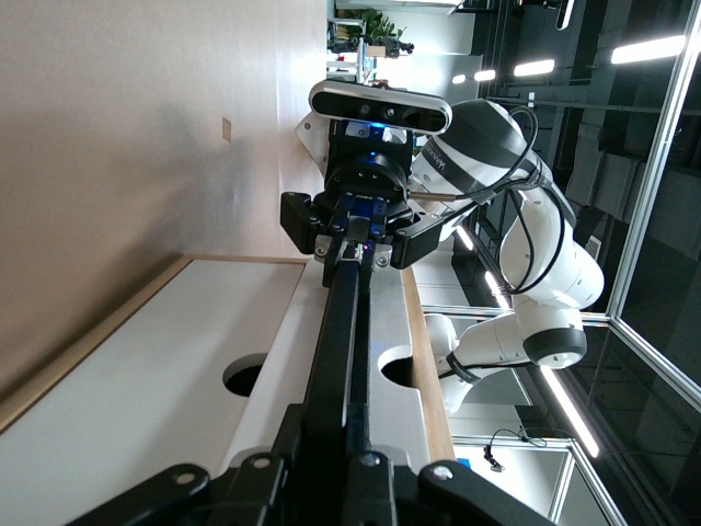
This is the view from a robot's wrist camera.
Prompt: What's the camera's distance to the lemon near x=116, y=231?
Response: not in this picture

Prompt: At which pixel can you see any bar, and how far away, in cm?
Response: x=343, y=341, 18 cm

